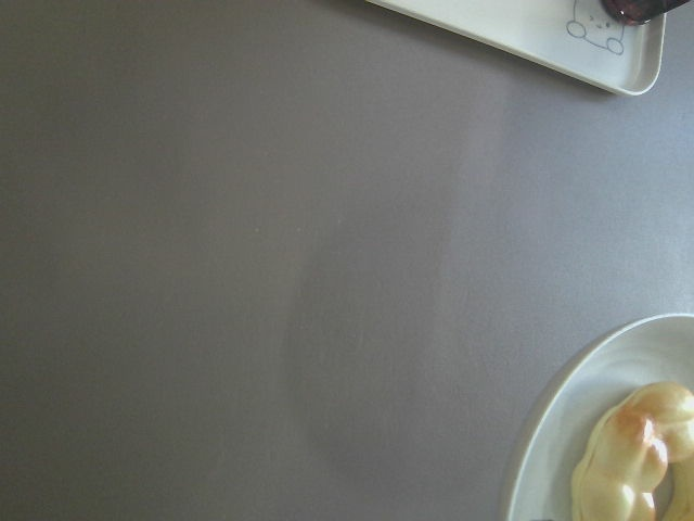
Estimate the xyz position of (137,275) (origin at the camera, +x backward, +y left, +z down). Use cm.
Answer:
(-28.0, 11.7, 0.6)

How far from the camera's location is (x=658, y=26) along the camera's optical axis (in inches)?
16.49

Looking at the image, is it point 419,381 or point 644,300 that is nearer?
point 419,381

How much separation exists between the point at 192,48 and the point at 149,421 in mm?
213

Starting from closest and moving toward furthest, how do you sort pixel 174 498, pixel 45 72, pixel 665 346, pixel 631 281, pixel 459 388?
pixel 665 346
pixel 45 72
pixel 174 498
pixel 459 388
pixel 631 281

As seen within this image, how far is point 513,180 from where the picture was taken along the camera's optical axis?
373 millimetres

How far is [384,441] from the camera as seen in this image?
335mm

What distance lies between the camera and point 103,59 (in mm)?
273

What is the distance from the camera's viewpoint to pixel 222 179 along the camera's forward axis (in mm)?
297

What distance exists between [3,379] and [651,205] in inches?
18.75

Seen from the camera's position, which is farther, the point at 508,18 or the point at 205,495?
the point at 508,18

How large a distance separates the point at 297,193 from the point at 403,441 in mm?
179

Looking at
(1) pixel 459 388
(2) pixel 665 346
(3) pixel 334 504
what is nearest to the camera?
(2) pixel 665 346

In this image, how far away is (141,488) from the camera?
11.05 inches

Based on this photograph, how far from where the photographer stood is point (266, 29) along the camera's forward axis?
1.002ft

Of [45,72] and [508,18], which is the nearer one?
[45,72]

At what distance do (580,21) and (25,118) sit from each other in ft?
1.29

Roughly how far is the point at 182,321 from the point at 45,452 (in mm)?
95

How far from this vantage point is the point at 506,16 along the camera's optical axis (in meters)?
0.37

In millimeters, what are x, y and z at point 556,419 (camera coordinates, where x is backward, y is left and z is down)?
(-187, -78, 58)

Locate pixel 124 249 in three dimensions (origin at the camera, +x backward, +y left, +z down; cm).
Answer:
(-27.7, 12.3, -0.8)

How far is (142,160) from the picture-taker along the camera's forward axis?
0.28 m

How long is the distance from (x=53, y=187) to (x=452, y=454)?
0.987 ft
